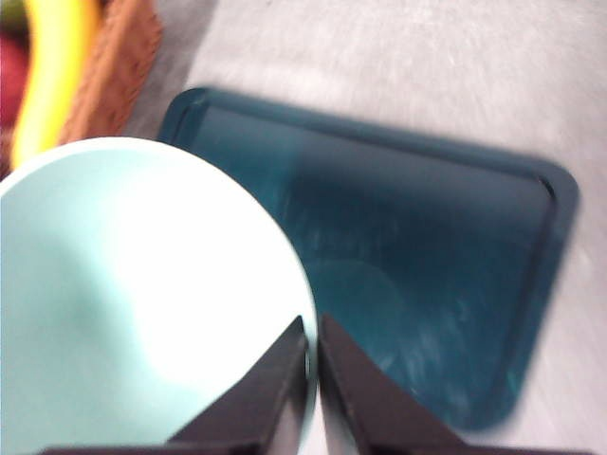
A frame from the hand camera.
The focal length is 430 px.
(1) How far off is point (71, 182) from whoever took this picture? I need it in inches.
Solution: 5.5 in
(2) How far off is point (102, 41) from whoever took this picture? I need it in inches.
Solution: 10.1 in
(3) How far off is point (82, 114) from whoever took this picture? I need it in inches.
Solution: 10.0 in
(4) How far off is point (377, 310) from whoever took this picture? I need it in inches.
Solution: 9.8 in
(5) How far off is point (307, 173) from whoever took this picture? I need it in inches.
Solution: 10.8 in
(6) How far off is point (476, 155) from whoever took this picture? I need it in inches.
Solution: 9.7 in
